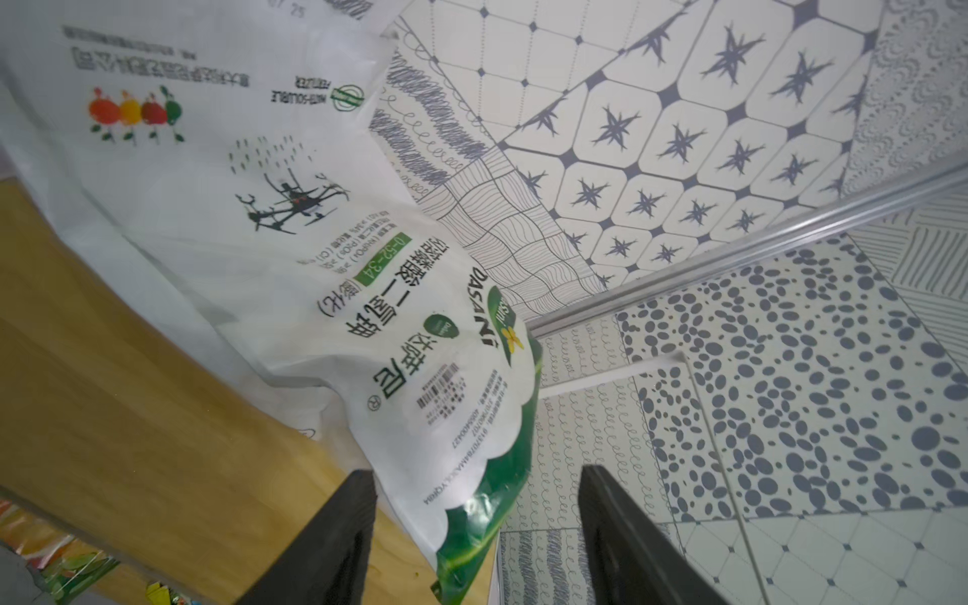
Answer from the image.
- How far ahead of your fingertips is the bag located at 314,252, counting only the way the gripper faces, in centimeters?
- About 9.3 centimetres, forward only.
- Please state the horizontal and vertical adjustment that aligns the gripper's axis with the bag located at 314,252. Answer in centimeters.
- The alignment correction needed for the bag located at 314,252 in the gripper frame is 7.9 centimetres to the left and 3.1 centimetres up.
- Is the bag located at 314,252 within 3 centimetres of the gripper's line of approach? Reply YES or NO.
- NO
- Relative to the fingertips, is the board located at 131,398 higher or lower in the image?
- In the image, the board located at 131,398 appears higher than the fingertips.
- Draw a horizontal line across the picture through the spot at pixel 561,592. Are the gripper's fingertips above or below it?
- The gripper's fingertips appear above the spot at pixel 561,592 in the picture.
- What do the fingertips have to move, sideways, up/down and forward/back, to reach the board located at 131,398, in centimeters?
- 11.8 centimetres to the left, 0.6 centimetres up and 2.6 centimetres forward in the gripper frame.
